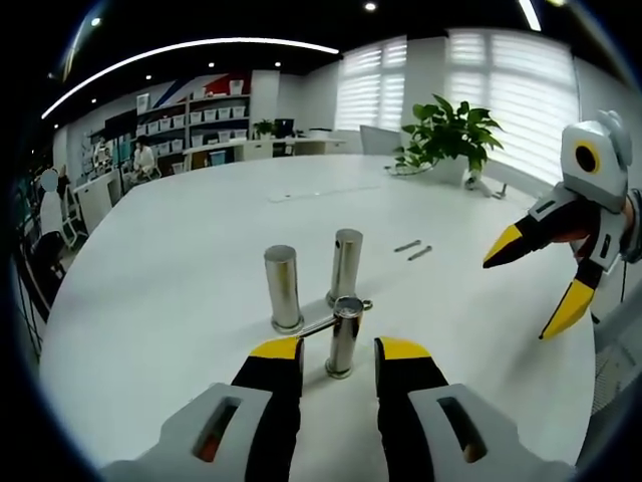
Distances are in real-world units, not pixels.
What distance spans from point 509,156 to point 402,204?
2.251m

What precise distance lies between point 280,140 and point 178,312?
124.76 inches

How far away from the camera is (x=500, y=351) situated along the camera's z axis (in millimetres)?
126

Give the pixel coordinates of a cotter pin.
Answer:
(319, 324)

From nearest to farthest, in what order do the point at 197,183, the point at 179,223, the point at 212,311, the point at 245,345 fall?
the point at 245,345 → the point at 212,311 → the point at 179,223 → the point at 197,183

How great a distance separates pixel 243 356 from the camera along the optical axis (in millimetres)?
123

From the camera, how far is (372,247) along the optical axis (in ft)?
0.865

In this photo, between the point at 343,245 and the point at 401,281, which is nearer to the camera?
the point at 343,245

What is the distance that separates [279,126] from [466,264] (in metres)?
3.686

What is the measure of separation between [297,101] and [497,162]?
4.821 metres

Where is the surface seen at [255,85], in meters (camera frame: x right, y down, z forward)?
(-1.921, -3.820, 3.762)

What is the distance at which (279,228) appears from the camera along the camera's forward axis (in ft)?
0.950

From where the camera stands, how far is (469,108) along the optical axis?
23.38 inches

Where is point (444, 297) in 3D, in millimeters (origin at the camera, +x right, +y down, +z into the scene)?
(108, 51, 188)

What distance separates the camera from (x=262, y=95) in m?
3.957

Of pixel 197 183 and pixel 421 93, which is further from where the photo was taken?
pixel 421 93

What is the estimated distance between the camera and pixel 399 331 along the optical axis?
15.3 centimetres

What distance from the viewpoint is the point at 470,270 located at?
23.2 cm
